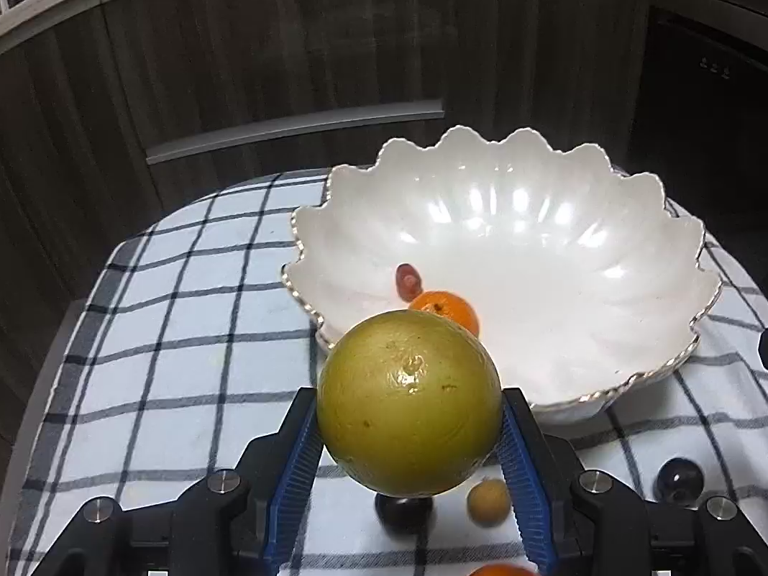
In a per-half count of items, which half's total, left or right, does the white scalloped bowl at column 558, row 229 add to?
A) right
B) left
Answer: A
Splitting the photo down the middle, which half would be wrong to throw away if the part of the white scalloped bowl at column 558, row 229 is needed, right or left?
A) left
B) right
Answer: B
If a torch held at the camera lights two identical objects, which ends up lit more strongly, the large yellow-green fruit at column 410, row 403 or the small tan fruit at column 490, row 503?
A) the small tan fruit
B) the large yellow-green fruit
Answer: B
